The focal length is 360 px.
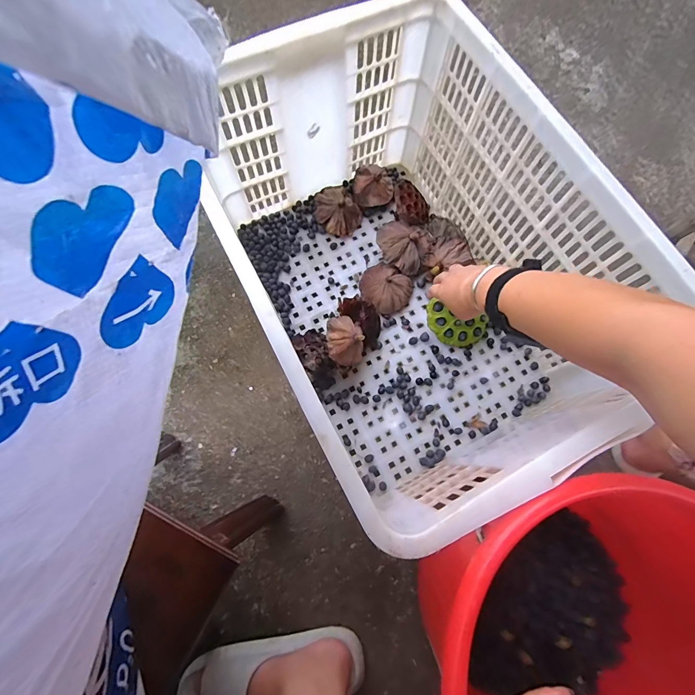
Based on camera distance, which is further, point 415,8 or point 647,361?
point 415,8

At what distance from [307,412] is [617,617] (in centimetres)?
49.0

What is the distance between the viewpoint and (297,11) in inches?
34.83

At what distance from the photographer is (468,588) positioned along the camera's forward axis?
0.29 metres

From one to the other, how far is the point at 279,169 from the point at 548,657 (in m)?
0.81

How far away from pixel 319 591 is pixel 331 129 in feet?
2.39

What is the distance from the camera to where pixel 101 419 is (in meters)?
0.12

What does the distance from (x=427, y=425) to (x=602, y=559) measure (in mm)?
278

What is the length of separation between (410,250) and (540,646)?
0.60m

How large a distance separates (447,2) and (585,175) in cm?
30.4

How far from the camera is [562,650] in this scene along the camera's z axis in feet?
1.52

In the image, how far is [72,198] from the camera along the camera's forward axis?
0.08m

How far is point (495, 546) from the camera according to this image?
0.30 meters

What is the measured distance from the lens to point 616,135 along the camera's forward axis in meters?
0.82

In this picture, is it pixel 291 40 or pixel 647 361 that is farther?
pixel 291 40

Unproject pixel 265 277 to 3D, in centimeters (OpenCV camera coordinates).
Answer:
(-15.0, -12.8, 66.3)

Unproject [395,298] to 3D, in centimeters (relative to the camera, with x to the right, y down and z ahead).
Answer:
(8.5, -8.6, 63.9)

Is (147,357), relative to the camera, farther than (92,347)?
Yes

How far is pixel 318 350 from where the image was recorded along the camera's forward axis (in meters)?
0.57

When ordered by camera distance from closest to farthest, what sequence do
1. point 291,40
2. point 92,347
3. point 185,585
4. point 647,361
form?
1. point 92,347
2. point 647,361
3. point 185,585
4. point 291,40

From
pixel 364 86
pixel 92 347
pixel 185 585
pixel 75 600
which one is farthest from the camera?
pixel 364 86

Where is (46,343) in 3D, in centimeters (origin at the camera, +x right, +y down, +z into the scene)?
(-7.7, -0.1, 9.3)

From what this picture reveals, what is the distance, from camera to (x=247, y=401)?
2.039ft
